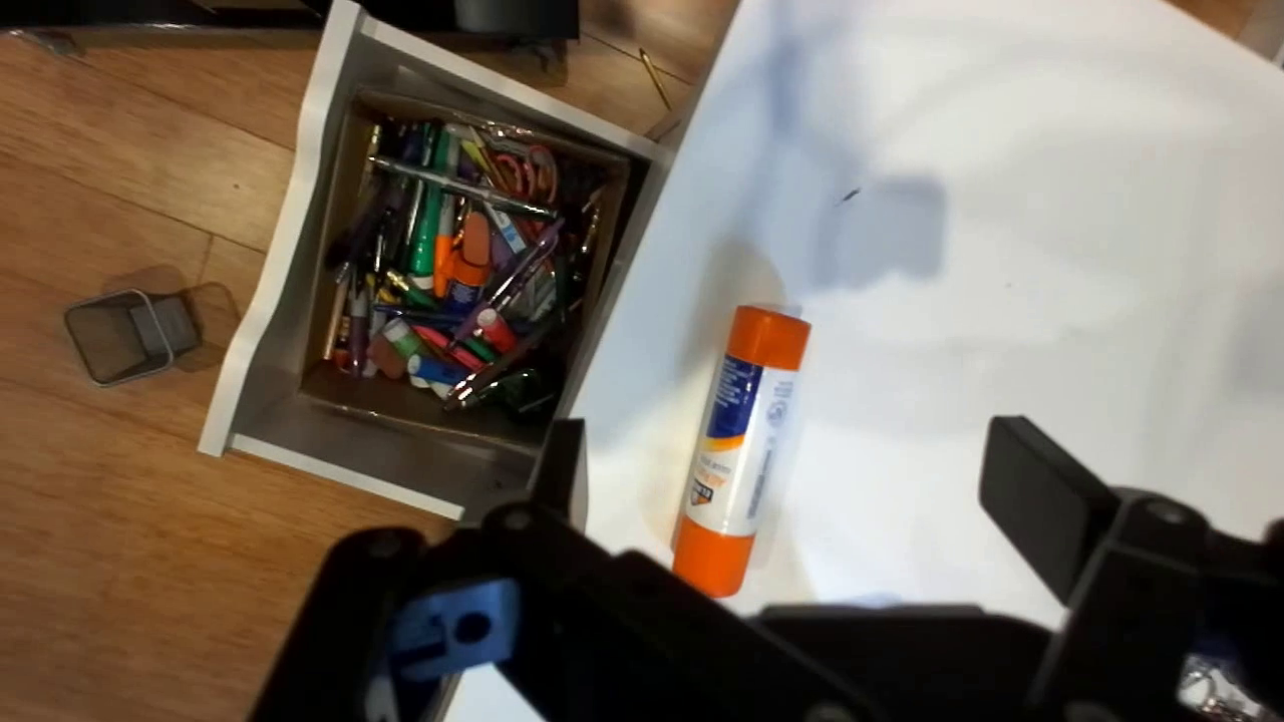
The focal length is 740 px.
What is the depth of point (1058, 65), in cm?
28.1
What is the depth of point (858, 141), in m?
0.280
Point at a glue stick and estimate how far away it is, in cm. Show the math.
Pixel: (737, 449)
Endpoints: (700, 441), (772, 462)
Apparent span = sqrt((772 - 700)^2 + (462 - 441)^2) = 75 px
True span ≈ 2.7 cm
Depth = focal length * true span / apparent span = 740 * 2.7 / 75 = 26.6 cm
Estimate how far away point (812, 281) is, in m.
0.288
